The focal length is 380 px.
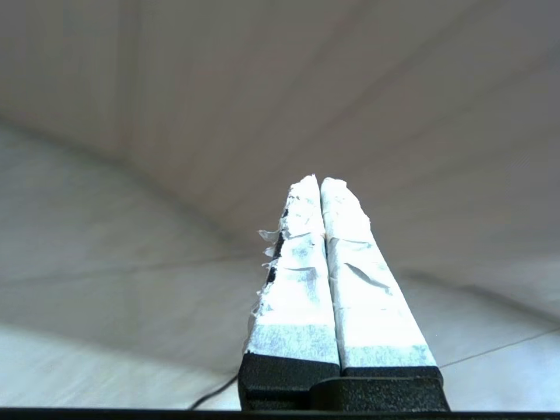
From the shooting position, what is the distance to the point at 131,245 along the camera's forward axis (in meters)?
0.72

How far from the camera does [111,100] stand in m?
0.49

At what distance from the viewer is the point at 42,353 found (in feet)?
2.08

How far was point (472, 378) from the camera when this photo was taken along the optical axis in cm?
95.4

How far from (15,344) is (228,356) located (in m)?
0.36

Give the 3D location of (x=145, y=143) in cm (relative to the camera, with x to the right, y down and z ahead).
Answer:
(-21.0, -10.4, 60.1)

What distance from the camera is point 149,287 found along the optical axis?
71.8 cm

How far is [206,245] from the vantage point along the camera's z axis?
774 millimetres

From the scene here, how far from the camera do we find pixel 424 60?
0.30 metres

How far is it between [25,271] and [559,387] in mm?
1389

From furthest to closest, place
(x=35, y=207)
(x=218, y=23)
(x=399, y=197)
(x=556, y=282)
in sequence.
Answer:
(x=556, y=282) > (x=35, y=207) > (x=399, y=197) > (x=218, y=23)

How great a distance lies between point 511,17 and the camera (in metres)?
0.25

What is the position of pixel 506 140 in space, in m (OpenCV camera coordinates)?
(0.227, -0.069, 0.373)

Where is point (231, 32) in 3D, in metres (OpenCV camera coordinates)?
(-0.041, -0.153, 0.328)

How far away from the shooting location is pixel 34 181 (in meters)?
0.68

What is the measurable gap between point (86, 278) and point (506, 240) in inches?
28.82

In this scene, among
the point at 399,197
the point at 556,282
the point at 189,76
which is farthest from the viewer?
the point at 556,282

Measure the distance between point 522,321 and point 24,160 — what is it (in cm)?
128.2

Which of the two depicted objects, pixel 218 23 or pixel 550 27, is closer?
pixel 550 27

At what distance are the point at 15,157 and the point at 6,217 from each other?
109mm

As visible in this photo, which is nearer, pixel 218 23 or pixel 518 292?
pixel 218 23

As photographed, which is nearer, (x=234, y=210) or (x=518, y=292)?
(x=234, y=210)

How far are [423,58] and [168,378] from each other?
669mm
